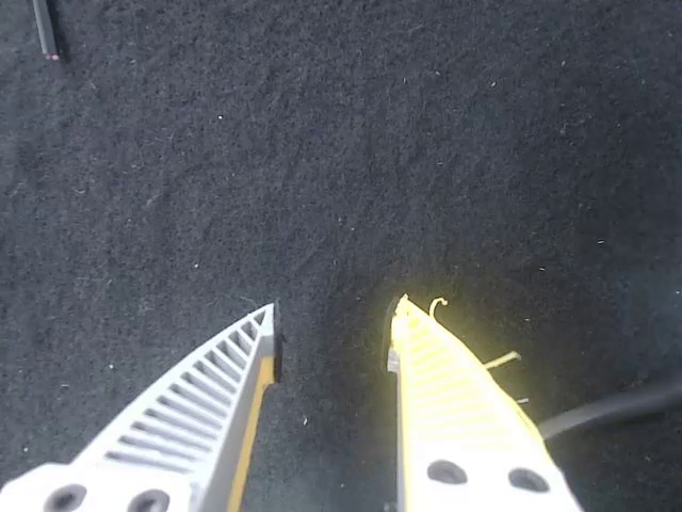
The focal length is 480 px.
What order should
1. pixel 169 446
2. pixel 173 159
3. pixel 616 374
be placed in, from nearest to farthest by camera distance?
1. pixel 169 446
2. pixel 616 374
3. pixel 173 159

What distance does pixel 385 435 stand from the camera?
0.146 m

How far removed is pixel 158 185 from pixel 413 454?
4.83 inches

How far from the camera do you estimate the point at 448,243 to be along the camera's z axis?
154 mm

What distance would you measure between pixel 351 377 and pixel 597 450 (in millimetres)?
74

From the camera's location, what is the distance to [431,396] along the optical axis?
0.320 ft

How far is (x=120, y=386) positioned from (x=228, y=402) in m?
0.082

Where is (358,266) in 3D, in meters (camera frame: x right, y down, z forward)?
(0.010, 0.005, 0.154)

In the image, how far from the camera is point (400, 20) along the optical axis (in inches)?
6.58

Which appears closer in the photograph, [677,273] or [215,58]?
[677,273]

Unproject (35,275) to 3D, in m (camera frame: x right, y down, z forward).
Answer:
(-0.097, 0.009, 0.162)

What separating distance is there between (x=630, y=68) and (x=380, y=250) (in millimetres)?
101

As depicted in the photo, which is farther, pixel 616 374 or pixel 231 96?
pixel 231 96

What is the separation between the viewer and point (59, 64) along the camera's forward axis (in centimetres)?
17.3

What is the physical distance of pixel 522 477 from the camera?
0.077 m

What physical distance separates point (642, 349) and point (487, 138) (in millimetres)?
79

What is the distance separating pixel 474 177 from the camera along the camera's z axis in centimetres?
15.6

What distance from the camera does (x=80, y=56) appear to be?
17.3 centimetres

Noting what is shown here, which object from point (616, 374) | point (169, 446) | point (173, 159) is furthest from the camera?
point (173, 159)

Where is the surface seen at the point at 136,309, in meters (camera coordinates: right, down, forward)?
(-0.062, 0.020, 0.158)

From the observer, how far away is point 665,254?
148mm

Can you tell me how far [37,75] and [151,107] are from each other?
0.147 feet

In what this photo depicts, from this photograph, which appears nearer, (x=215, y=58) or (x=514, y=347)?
(x=514, y=347)
